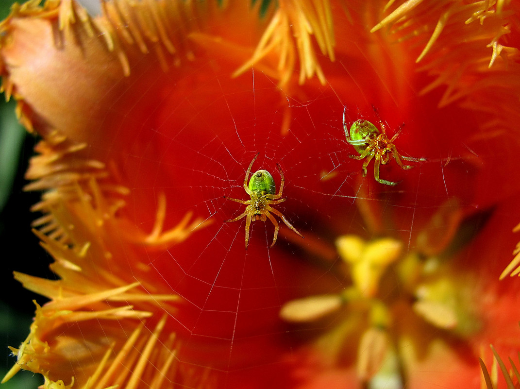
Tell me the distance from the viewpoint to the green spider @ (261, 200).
Looks like 6.5 cm.
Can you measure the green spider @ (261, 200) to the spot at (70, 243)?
Estimated: 2.3 cm.
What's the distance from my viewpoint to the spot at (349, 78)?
I'd estimate 6.0 cm.
